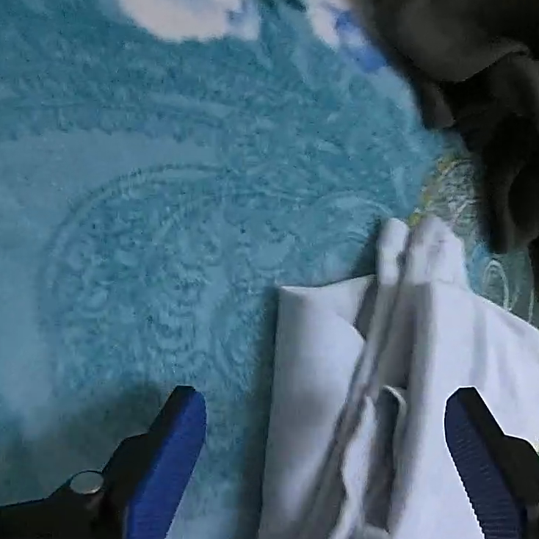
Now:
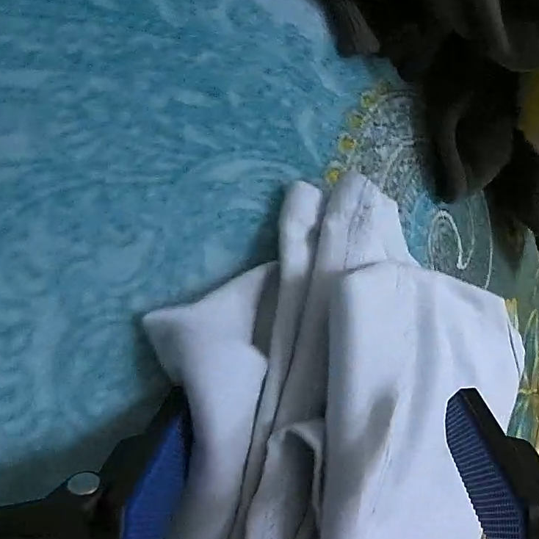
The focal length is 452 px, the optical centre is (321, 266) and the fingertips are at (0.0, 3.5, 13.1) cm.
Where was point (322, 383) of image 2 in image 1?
[407, 360]
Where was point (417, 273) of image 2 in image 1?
[473, 297]
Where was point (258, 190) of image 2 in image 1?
[365, 221]
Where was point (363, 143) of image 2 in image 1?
[438, 197]
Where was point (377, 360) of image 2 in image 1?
[446, 351]
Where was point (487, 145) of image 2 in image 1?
[533, 207]
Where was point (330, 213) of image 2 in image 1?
[413, 243]
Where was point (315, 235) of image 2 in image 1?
[403, 258]
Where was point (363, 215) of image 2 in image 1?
[438, 247]
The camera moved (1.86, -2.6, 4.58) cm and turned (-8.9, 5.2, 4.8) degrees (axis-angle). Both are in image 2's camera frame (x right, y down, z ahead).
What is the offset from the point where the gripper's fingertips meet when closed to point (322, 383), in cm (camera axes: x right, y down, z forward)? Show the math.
Same point in image 1: (407, 360)
Lens distortion: small
Corrected for the turn = (407, 360) rotated by (8.9, -5.2, -4.8) degrees = (368, 282)
Disparity in y = 282 - 383 = -101 px
Pixels from centre = 282 - 266 = 16 px
Depth = (focal length * move down - pixels from centre * move ahead) / disparity = (452 * (-2.6) - 16 * 4.58) / (-101) = (-1175.2 - 73.28) / (-101) = -1248.48 / (-101) = 12.4 cm
Right of the camera = (x - centre x) * depth / focal length = (322 - 321) * 12.4 / 452 = 0.0 cm
Down from the camera = (y - centre y) * depth / focal length = (383 - 266) * 12.4 / 452 = 3.2 cm
Offset = (right, down, depth) - fingertips = (0.0, 3.2, 12.4) - (0.0, 3.5, 13.1) = (0.0, -0.3, -0.7) cm
Would closing now pinch that exact spot? yes
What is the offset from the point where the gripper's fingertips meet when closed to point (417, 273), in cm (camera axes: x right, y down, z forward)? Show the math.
Same point in image 1: (473, 297)
Lens distortion: small
Corrected for the turn = (473, 297) rotated by (8.9, -5.2, -4.8) degrees = (428, 216)
Disparity in y = 216 - 273 = -57 px
Pixels from centre = 216 - 266 = -50 px
Depth = (focal length * move down - pixels from centre * move ahead) / disparity = (452 * (-2.6) - (-50) * 4.58) / (-57) = (-1175.2 - (-229)) / (-57) = -946.2 / (-57) = 16.6 cm
Right of the camera = (x - centre x) * depth / focal length = (417 - 321) * 16.6 / 452 = 3.5 cm
Down from the camera = (y - centre y) * depth / focal length = (273 - 266) * 16.6 / 452 = 0.3 cm
Offset = (right, down, depth) - fingertips = (3.5, 0.3, 16.6) - (0.0, 3.5, 13.1) = (3.5, -3.2, 3.5) cm
Would closing now pinch that exact spot? no
